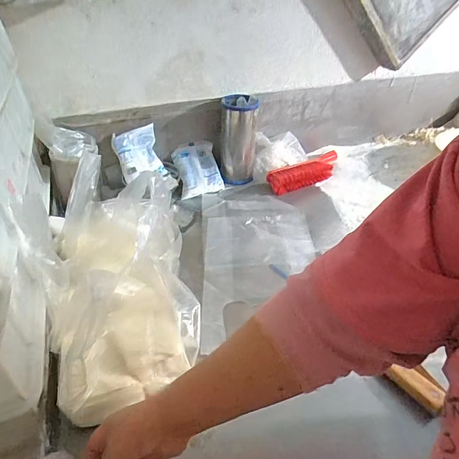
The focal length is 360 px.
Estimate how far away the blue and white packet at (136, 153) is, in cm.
92.7
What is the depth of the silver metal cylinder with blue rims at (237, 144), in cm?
95.6
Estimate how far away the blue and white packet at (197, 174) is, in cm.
96.9
